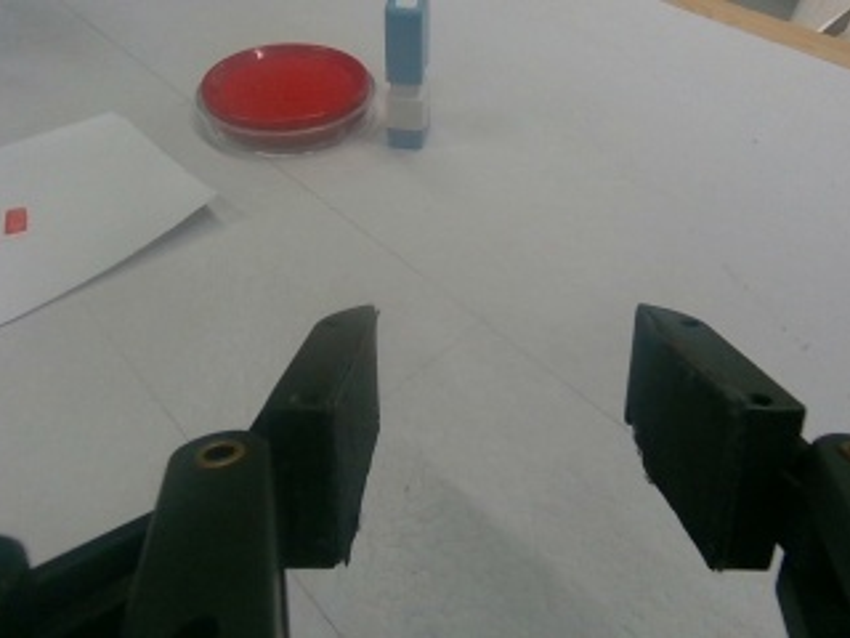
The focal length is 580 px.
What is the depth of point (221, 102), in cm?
25.4
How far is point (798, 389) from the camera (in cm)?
18.1
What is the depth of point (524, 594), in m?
0.136
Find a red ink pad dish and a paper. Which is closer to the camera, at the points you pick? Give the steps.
Red ink pad dish: pixel (282, 97), depth ≈ 25.9 cm
Paper: pixel (14, 221), depth ≈ 21.5 cm
Comparison: 21.5 < 25.9
Closer: paper
